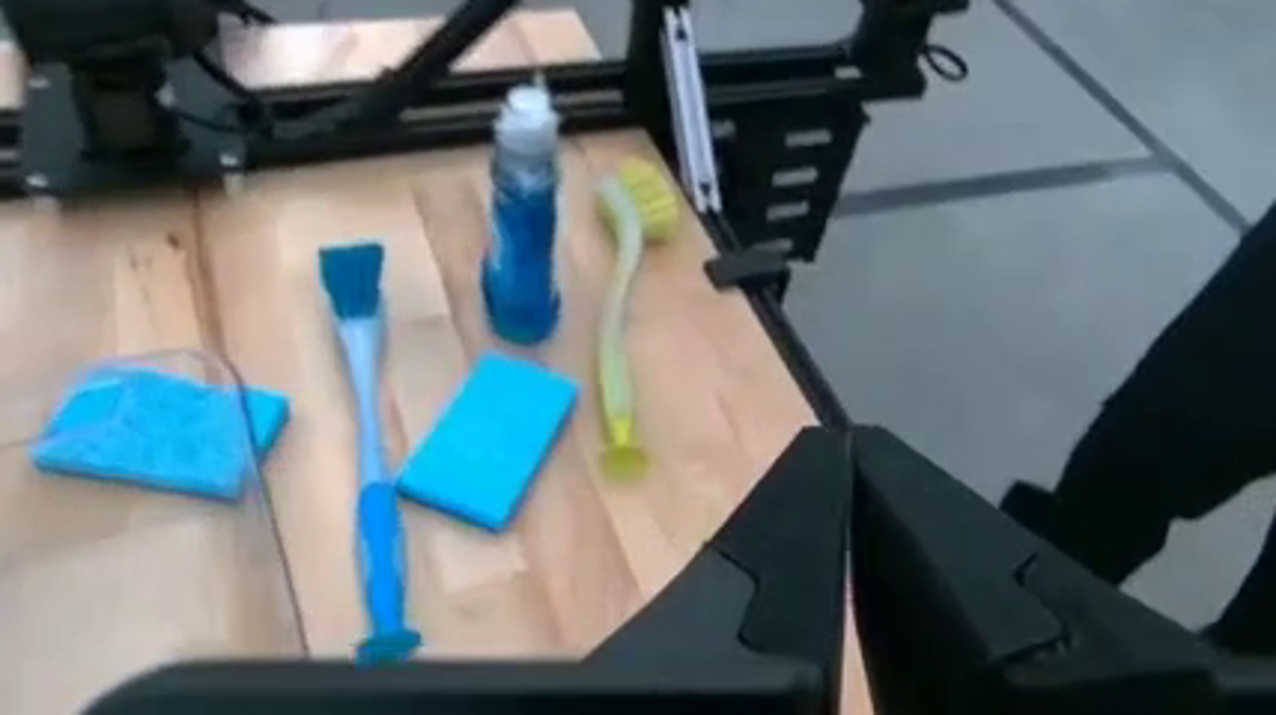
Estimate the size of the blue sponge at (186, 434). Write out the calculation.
Physical size ≈ 10.8 cm
Edge pixels: (57, 413), (266, 448)
Size in the image = √((266 − 57)² + (448 − 413)²) = 212 px
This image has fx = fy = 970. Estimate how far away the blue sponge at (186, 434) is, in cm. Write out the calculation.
Depth = focal length × physical size ÷ size in the image = 970 × 10.8 ÷ 212 = 49.4 cm
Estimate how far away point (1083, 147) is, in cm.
253.8
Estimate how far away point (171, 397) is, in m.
0.520
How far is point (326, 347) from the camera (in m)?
0.581
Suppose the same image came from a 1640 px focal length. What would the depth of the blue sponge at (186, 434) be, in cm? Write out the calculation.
Depth = focal length × physical size ÷ size in the image = 1640 × 10.8 ÷ 212 = 83.5 cm
